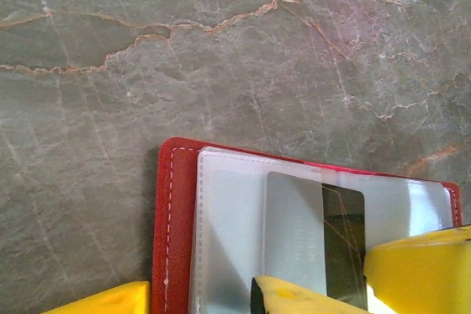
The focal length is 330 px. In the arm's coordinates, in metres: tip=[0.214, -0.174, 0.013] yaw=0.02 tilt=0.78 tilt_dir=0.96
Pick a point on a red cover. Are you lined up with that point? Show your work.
Red cover: at (178, 152)
Spot straight below the gripper: (206, 294)
Error right in the picture: about -0.007 m
Error up in the picture: about 0.040 m
Picture right, in the arm's axes = (cos(yaw), sin(yaw)) = (cos(0.02), sin(0.02)) = (1.000, 0.020)
Picture up, in the arm's axes = (-sin(yaw), cos(yaw)) = (-0.020, 1.000)
Move = error right * picture right + error up * picture up = -0.007 * (1.000, 0.020) + 0.040 * (-0.020, 1.000) = (-0.008, 0.040) m
New position = tip + move = (0.214, -0.174) + (-0.008, 0.040) = (0.206, -0.134) m
Distance to move = sqrt((-0.008)^2 + 0.040^2) = 0.041 m
Lined up (within 0.02 m)? 0.041 >= 0.02, so no
